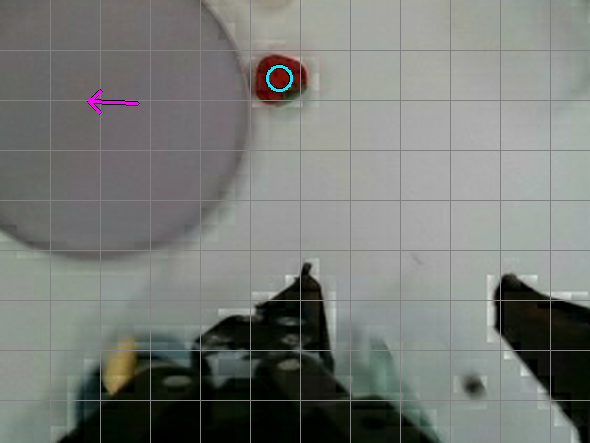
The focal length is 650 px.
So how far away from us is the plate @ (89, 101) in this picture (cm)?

Seen from the camera, the plate @ (89, 101) lies at a depth of 52.0 cm.

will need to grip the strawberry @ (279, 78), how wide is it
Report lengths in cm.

The true width of the strawberry @ (279, 78) is 4.3 cm.

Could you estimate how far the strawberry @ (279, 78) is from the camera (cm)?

The strawberry @ (279, 78) appears at a camera distance of 53.6 cm.

